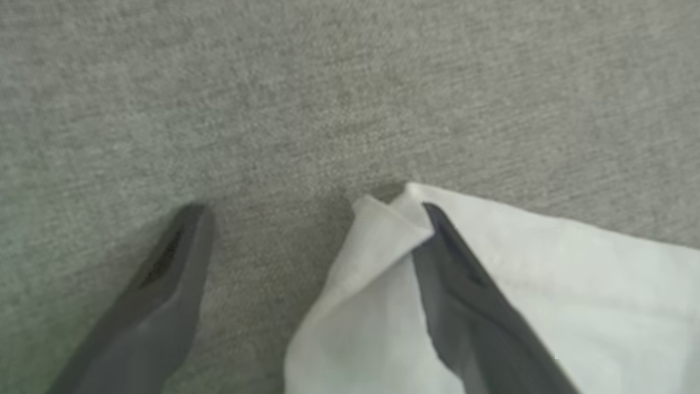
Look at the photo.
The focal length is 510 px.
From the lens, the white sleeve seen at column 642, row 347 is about 12.8cm away.
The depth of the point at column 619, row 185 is 12.4cm.
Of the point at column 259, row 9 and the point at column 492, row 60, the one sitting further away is the point at column 492, row 60.
